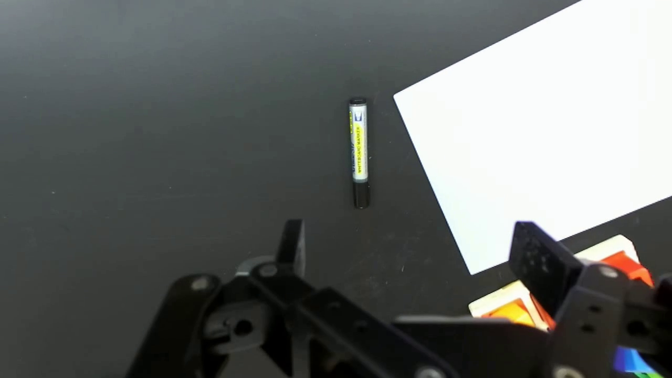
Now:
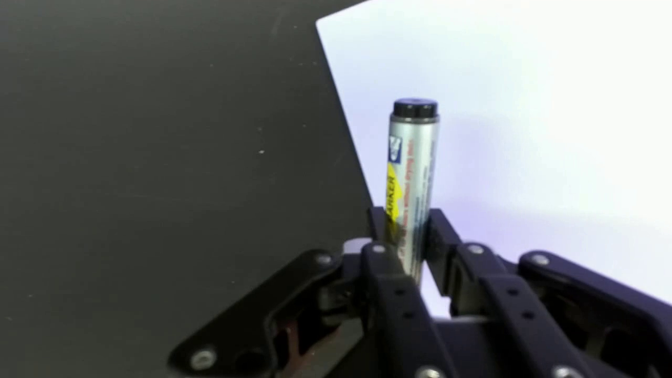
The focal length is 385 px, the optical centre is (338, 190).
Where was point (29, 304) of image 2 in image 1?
[248, 258]
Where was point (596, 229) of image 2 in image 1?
[548, 176]
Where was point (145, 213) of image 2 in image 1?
[312, 198]
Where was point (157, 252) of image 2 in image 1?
[318, 219]
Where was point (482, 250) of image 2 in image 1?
on the gripper
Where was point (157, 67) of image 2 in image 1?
[322, 125]
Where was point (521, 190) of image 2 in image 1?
[504, 160]
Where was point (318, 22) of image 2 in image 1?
[395, 95]
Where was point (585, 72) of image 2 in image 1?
[522, 99]
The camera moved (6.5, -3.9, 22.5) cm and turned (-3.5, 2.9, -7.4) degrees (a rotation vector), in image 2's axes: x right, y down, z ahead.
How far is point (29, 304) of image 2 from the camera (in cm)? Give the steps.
Same point in image 1: (248, 258)
Lens distortion: small
With the camera's turn undone = (248, 258) rotated by (3.5, -2.9, 7.4) degrees = (221, 221)
Shift in x = 221 - 29 = 192 px
Pixels from centre = 221 - 338 = -117 px
Depth = (focal length * move right - pixels from centre * move ahead) / shift = (385 * 6.5 - (-117) * 22.5) / 192 = (2502.5 - (-2632.5)) / 192 = 5135 / 192 = 26.7 cm
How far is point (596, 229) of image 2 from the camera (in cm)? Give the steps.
Same point in image 1: (548, 176)
Lens distortion: small
With the camera's turn undone = (548, 176) rotated by (3.5, -2.9, 7.4) degrees = (525, 178)
Shift in x = 525 - 596 = -71 px
Pixels from centre = 525 - 338 = 187 px
Depth = (focal length * move right - pixels from centre * move ahead) / shift = (385 * 6.5 - 187 * 22.5) / (-71) = (2502.5 - 4207.5) / (-71) = -1705 / (-71) = 24.0 cm
